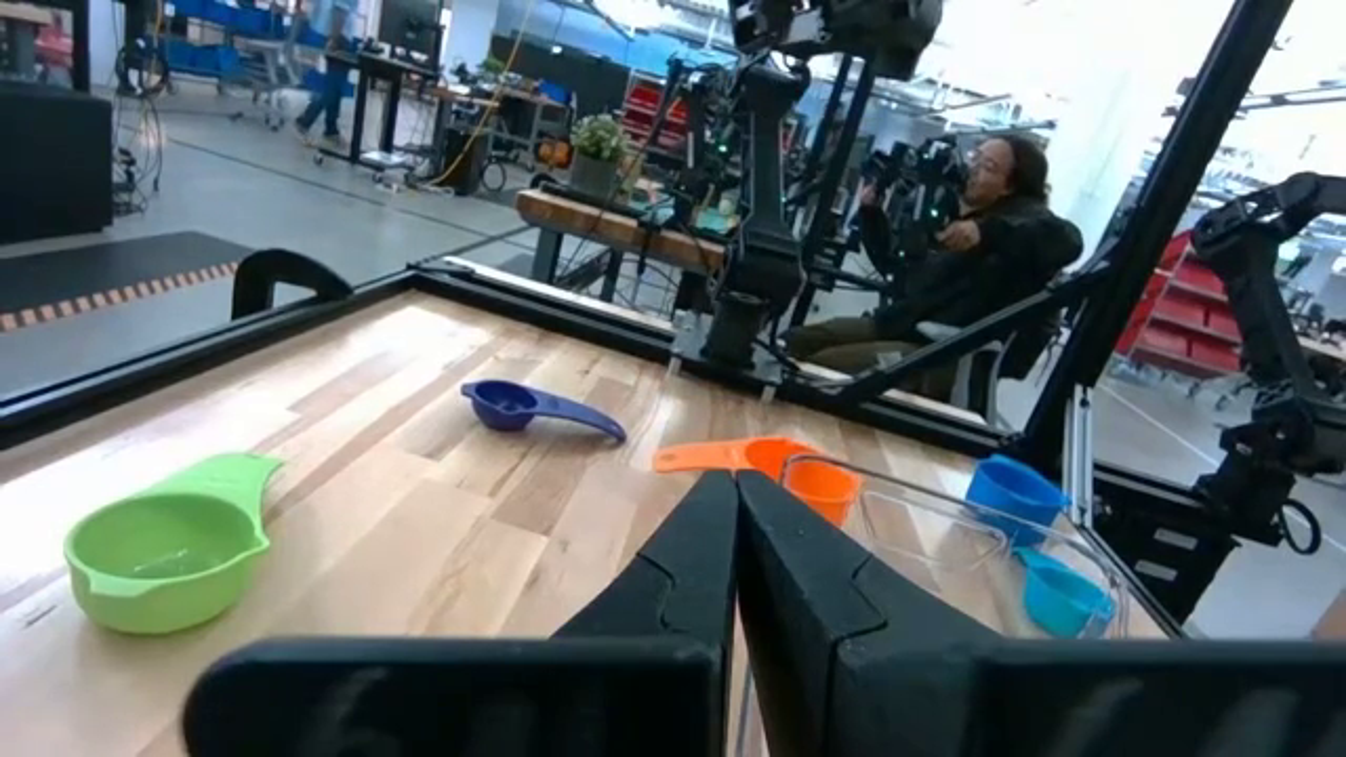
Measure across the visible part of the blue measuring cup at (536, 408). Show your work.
Real size ≈ 10.6 cm
Edges: (472, 403), (605, 414)
Apparent size = √((605 - 472)² + (414 - 403)²) = 133 px
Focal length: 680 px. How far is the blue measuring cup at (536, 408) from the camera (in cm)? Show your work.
Distance = focal length · real size / apparent size = 680 · 10.6 / 133 = 54.2 cm
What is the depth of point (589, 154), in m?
1.969
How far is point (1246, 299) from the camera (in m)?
0.750
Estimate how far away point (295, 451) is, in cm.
42.5
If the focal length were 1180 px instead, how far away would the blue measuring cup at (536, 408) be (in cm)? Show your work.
Distance = focal length · real size / apparent size = 1180 · 10.6 / 133 = 94.0 cm
